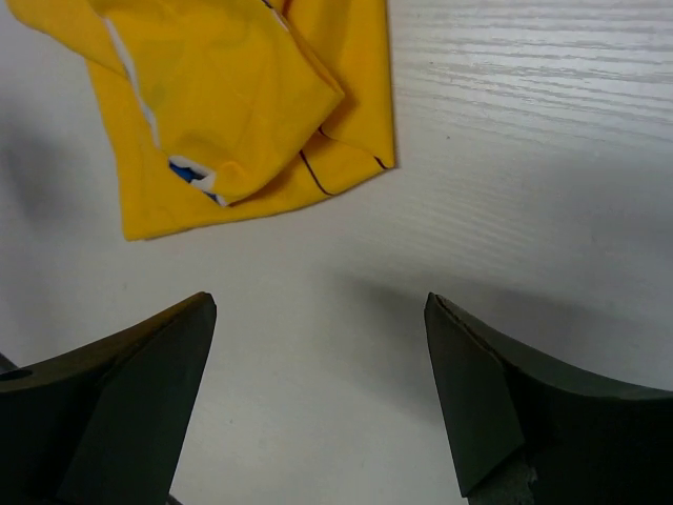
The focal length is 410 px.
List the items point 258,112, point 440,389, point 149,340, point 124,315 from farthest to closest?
1. point 124,315
2. point 258,112
3. point 440,389
4. point 149,340

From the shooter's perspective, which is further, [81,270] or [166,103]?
[81,270]

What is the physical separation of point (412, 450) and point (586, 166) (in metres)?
0.173

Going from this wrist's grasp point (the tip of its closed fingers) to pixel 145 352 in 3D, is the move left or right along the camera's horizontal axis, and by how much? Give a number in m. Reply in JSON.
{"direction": "left", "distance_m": 0.038}

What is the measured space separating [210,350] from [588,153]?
265mm

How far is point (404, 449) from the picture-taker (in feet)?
0.780

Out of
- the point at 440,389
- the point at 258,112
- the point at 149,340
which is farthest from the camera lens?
the point at 258,112

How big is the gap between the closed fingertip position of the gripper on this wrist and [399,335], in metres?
0.085

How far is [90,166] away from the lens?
0.330 meters

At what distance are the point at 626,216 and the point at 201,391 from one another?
30.3cm

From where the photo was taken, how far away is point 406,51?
184 mm

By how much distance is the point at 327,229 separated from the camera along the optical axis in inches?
8.98

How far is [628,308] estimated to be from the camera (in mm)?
164

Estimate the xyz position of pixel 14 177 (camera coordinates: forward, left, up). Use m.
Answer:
(0.403, 0.320, 0.081)

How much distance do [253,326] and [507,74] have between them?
0.206 m

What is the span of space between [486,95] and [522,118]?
0.70 inches

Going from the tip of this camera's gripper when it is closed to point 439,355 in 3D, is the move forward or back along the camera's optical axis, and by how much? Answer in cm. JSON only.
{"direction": "back", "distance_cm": 1.9}

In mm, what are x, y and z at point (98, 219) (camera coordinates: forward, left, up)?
(342, 200, 33)

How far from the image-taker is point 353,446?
0.257 meters

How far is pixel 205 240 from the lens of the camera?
0.921 ft

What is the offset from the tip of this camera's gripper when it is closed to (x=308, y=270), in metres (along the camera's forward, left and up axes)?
(0.092, 0.010, 0.009)

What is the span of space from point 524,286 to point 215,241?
19.1 cm

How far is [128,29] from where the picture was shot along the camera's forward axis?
24.4 cm

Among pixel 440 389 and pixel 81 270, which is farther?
pixel 81 270

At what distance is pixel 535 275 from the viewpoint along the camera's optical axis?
0.586 feet

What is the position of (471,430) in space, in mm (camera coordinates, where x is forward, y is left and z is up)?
(100, -33, -42)

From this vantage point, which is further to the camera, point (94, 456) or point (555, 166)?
point (555, 166)
